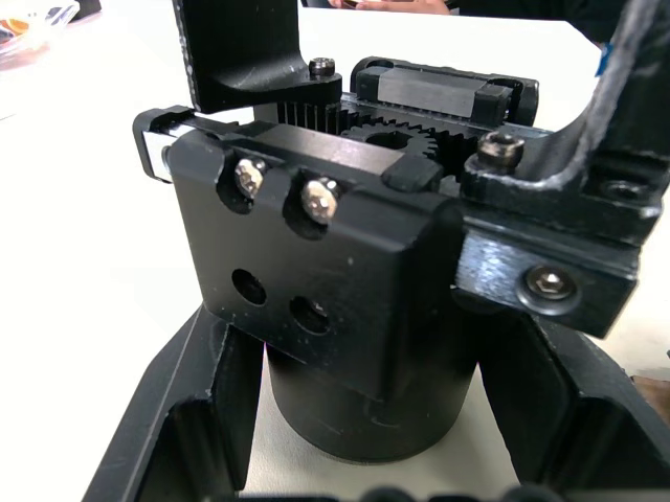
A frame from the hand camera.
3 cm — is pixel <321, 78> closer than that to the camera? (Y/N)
N
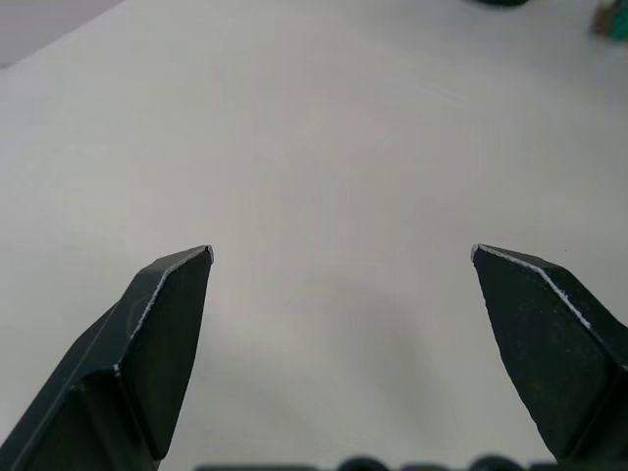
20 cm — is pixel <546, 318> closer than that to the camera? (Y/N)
Y
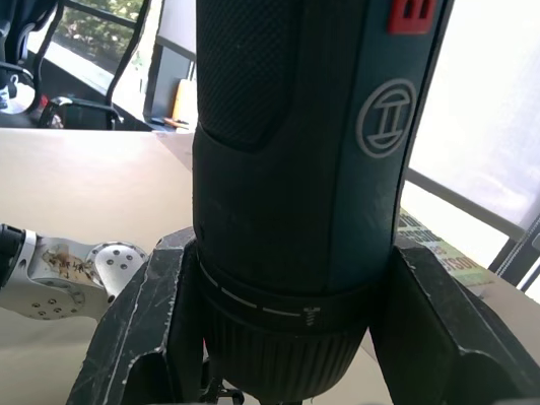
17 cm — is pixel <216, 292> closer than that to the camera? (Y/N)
Y
